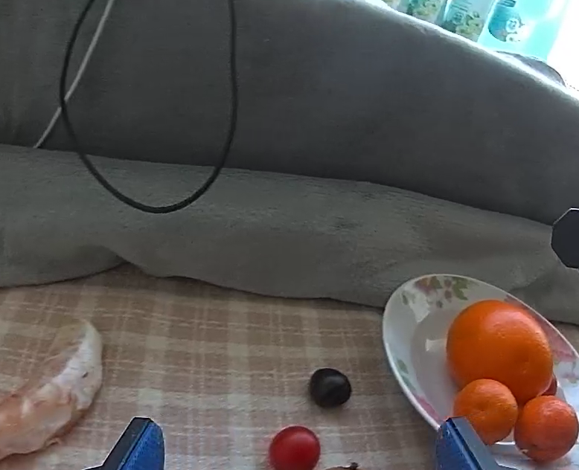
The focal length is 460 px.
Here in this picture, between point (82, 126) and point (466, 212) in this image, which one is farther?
point (466, 212)

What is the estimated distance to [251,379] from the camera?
0.252 metres

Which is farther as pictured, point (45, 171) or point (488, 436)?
point (45, 171)

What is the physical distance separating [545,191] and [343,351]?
0.242 metres

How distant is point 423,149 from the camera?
1.087ft

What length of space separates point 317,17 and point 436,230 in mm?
180

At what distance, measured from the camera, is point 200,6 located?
25.1 centimetres

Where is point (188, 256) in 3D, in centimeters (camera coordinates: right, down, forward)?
(-6.3, 1.3, 28.0)

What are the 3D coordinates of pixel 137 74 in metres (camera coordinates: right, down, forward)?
(-0.095, -0.103, 0.267)

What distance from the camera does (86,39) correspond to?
0.245 meters

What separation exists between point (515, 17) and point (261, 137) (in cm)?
56.0

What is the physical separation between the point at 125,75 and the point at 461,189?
265mm

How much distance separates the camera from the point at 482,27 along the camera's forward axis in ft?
2.137

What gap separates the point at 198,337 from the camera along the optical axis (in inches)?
10.51

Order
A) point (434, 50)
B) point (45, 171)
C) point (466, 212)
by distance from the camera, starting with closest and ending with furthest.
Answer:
1. point (45, 171)
2. point (434, 50)
3. point (466, 212)

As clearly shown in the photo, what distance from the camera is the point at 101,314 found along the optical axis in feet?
0.848

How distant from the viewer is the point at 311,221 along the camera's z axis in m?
0.299

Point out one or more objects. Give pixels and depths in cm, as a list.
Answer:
- tomato (295, 451): 19.9 cm
- peel (30, 416): 17.2 cm
